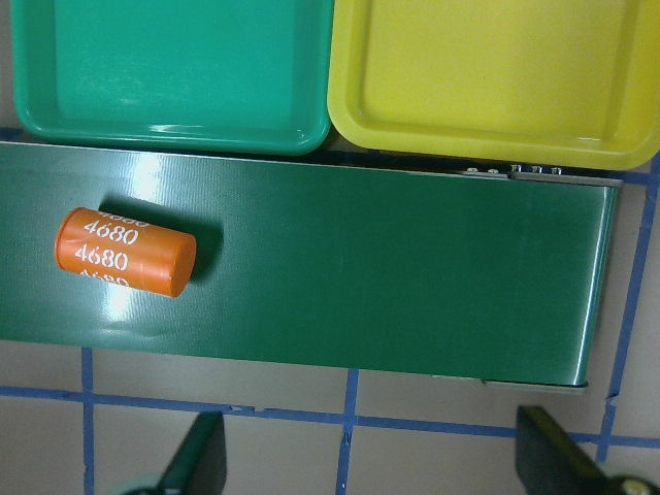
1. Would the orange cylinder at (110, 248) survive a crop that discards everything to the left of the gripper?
no
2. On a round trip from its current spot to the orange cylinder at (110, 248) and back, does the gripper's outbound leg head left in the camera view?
yes
